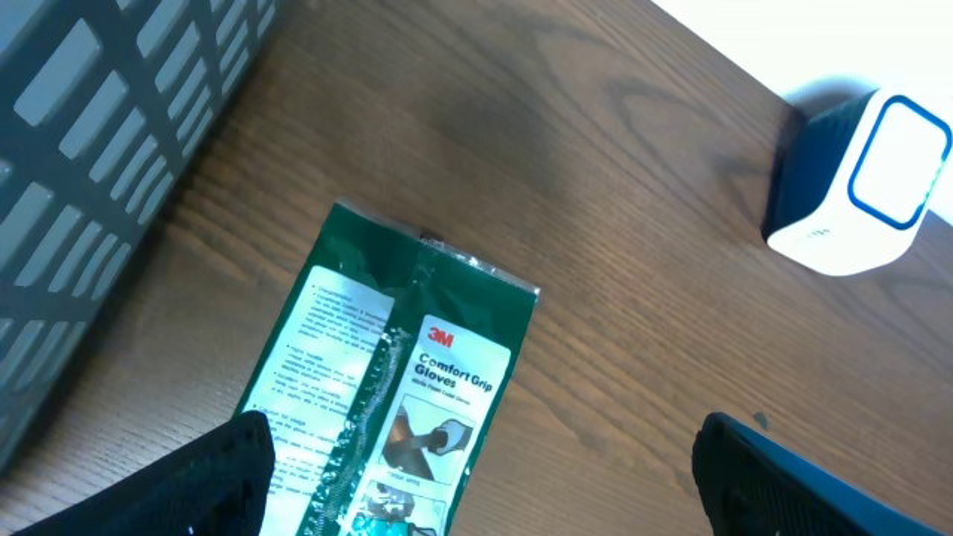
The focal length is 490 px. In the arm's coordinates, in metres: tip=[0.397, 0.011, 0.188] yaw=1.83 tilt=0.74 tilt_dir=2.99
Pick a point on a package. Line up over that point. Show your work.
Package: pixel (381, 374)
Spot straight below the gripper: (363, 394)
Offset right in the image ≈ 0.009 m
Offset up in the image ≈ 0.010 m
Image right, in the arm's axes = (cos(yaw), sin(yaw)) = (cos(1.83), sin(1.83)) = (-0.256, 0.967)
Image up, in the arm's axes = (-sin(yaw), cos(yaw)) = (-0.967, -0.256)
Move = offset right · image right + offset up · image up = 0.009 · (-0.256, 0.967) + 0.010 · (-0.967, -0.256) = (-0.012, 0.006) m
Target = tip + move = (0.397, 0.011) + (-0.012, 0.006) = (0.385, 0.017) m
Distance to move = √((-0.012)² + 0.006²) = 0.013 m
Lined up already (within 0.02 m)? 0.013 < 0.02, so yes
